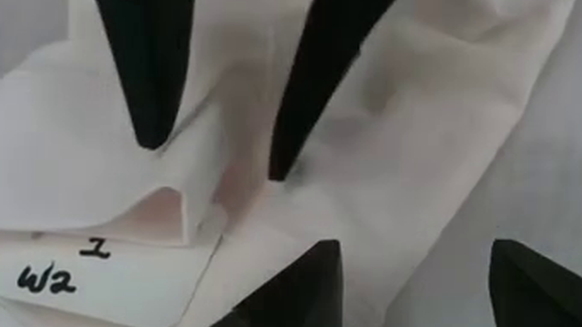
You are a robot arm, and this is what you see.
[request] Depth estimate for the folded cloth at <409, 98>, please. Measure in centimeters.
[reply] 14.9cm.
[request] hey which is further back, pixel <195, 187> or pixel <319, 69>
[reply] Pixel <195, 187>.
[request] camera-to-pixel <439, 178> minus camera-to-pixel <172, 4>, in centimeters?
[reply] 2.3cm.
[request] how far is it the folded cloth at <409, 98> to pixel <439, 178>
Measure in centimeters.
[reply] 2.6cm.
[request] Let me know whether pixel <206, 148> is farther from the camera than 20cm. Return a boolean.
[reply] False
